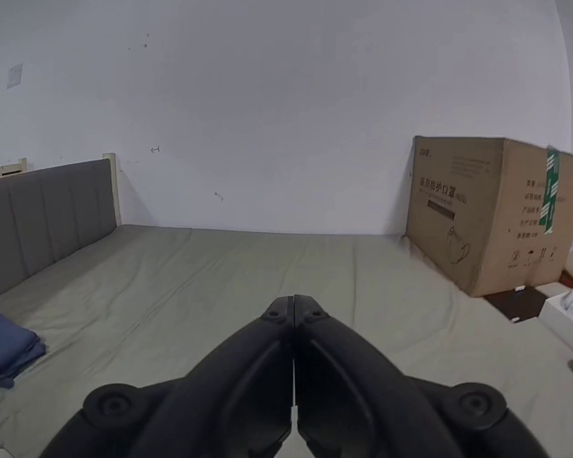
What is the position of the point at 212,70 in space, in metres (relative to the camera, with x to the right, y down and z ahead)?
(-0.343, -0.712, 0.997)

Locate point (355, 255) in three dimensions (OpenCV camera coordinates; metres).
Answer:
(0.266, 0.108, 0.986)

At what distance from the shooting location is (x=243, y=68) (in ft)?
3.260

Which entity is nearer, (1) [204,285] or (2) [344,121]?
(1) [204,285]

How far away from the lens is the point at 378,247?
3.486ft

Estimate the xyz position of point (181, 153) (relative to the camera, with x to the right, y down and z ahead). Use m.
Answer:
(-0.501, -0.344, 1.127)

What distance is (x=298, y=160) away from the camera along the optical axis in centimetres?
112.9

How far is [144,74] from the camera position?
0.996 meters

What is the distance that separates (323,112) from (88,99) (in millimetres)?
1275

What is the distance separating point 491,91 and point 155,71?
1734 mm

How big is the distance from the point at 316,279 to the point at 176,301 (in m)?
0.425

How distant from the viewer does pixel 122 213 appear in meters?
1.228

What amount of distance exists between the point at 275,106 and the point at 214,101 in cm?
28.2

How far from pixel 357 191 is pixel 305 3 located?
3.058ft

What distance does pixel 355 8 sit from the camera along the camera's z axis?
0.872 metres

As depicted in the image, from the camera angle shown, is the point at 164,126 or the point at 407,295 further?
the point at 164,126

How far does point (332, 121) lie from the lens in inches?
42.02

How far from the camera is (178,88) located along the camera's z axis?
102.5cm

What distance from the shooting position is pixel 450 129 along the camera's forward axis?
3.368 feet

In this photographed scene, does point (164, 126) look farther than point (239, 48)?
Yes

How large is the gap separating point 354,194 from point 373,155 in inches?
7.91
